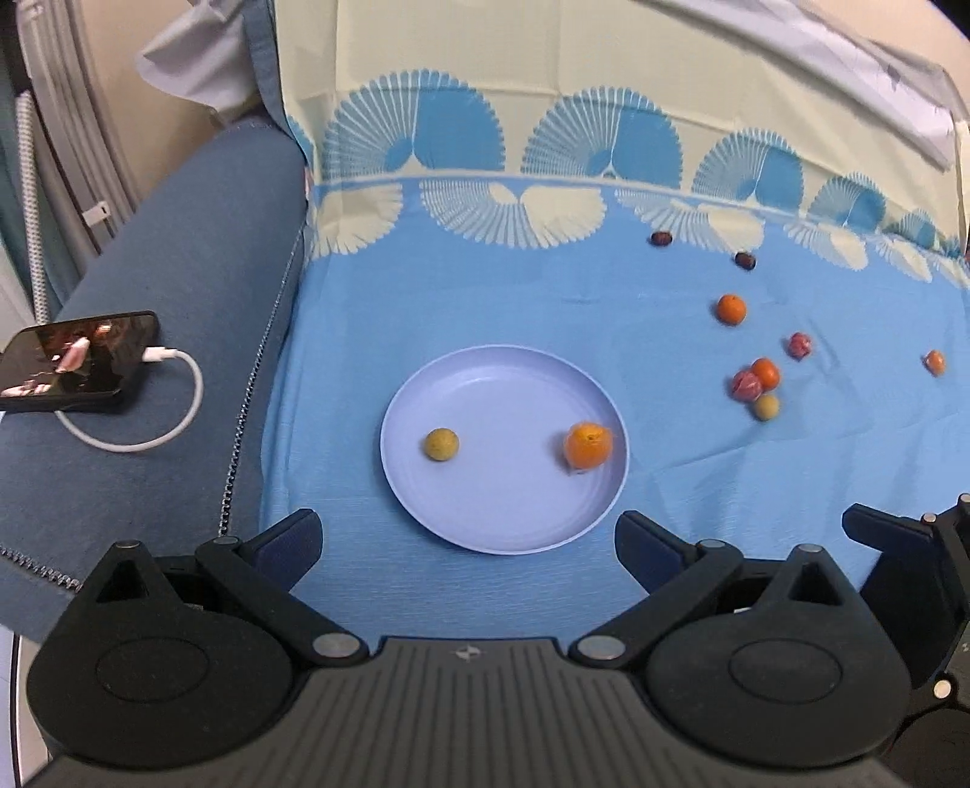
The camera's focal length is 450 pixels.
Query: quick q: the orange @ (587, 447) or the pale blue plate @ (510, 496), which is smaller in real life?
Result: orange
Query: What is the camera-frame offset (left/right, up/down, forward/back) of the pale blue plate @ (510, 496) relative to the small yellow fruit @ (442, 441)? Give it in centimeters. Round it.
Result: right: 5, down: 4, back: 1
